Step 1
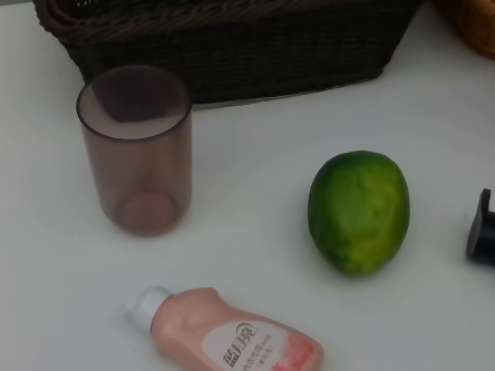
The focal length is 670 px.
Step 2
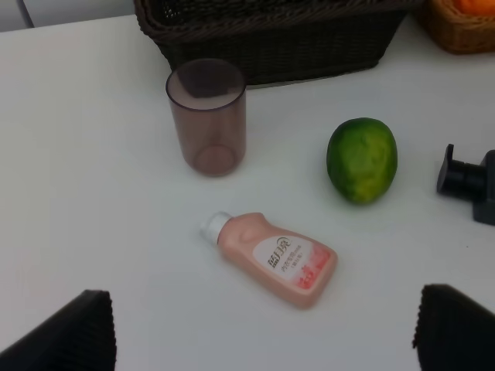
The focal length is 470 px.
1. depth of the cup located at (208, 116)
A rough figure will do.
around 0.39 m
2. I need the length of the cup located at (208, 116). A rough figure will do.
around 0.11 m
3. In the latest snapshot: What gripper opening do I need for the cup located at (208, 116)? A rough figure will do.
around 0.06 m
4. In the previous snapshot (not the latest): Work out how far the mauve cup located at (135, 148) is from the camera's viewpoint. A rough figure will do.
around 0.39 m
